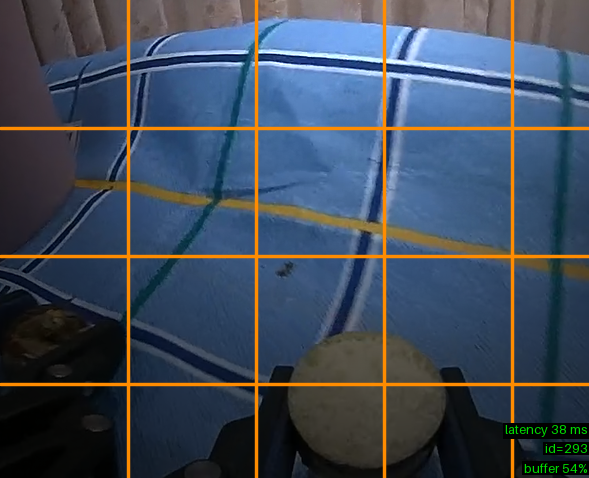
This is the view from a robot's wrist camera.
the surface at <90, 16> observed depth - 0.717 m.
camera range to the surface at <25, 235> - 0.238 m.
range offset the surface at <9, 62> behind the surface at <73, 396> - 0.095 m.
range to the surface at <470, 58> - 0.204 m.
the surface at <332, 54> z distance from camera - 0.226 m.
